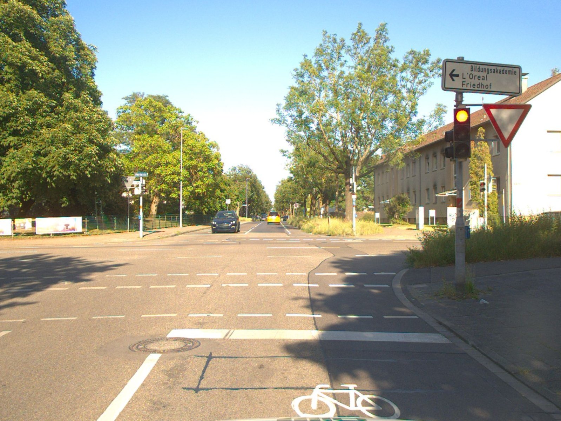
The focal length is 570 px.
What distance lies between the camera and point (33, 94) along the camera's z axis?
2990cm

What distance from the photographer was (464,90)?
31.5 feet

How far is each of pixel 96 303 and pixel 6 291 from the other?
3082mm

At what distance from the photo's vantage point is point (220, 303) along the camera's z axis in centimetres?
926

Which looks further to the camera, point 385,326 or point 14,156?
point 14,156

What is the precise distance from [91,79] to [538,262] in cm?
3038

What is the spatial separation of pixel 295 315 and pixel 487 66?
5.35m

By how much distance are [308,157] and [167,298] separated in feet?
181

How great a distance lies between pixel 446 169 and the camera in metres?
48.2

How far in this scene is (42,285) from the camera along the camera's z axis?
1192cm

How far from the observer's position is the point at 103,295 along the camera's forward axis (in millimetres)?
10378

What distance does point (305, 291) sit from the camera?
1042cm

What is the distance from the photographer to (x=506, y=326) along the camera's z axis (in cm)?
715

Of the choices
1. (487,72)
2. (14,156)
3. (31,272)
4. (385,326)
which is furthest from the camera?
(14,156)

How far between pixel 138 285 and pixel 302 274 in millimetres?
3736

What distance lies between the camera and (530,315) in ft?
25.4

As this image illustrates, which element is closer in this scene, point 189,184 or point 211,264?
point 211,264

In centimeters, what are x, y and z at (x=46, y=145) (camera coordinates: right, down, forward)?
(-1193, -316, 2915)

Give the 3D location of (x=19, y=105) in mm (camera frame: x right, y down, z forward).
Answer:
(-13463, -5156, 29502)

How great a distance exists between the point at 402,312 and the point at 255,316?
227cm

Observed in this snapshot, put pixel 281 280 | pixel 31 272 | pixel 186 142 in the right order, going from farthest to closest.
pixel 186 142 → pixel 31 272 → pixel 281 280

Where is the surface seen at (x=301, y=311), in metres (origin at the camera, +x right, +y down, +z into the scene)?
(0.32, 1.43, 8.43)

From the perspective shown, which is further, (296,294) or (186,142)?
(186,142)
